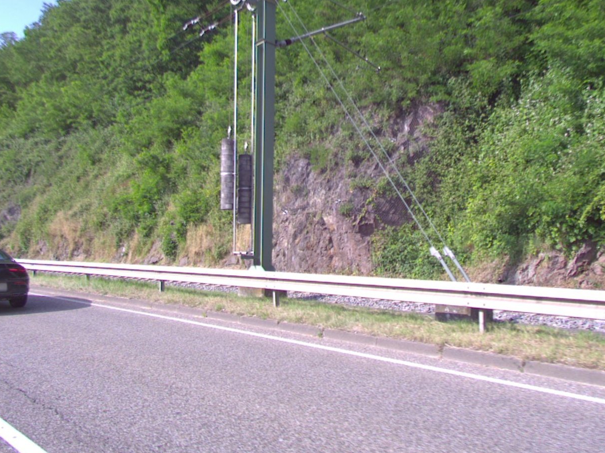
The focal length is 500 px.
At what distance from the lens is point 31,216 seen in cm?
4217

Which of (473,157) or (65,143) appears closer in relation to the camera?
(473,157)

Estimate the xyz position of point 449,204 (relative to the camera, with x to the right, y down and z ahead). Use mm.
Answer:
(5256, -755, 17341)

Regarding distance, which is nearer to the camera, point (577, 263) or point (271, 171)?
point (271, 171)

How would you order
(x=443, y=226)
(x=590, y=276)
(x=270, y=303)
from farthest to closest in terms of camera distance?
(x=443, y=226) → (x=590, y=276) → (x=270, y=303)

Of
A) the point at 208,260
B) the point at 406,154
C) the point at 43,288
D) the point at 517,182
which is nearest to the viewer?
the point at 43,288

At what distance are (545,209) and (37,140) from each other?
51.1 meters

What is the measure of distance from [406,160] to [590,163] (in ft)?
22.8

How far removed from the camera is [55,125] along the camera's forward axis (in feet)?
157

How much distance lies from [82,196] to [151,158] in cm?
1168

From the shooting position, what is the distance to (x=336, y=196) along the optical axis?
19401 mm

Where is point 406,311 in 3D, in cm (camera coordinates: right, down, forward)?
(201, 158, 938)

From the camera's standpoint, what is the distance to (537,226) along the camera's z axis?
13.5 m

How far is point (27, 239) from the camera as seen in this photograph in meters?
42.0

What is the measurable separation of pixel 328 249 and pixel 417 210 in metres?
3.76

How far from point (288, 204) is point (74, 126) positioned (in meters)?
34.9

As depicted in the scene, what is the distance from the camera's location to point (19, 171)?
48872mm

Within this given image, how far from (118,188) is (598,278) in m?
29.6

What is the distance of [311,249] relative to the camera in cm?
1962

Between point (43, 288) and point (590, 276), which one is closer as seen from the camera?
point (43, 288)

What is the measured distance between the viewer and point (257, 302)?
9515mm

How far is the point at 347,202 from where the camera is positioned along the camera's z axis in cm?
1889

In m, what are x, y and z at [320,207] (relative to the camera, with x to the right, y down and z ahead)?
(0.75, -0.75, 19.88)
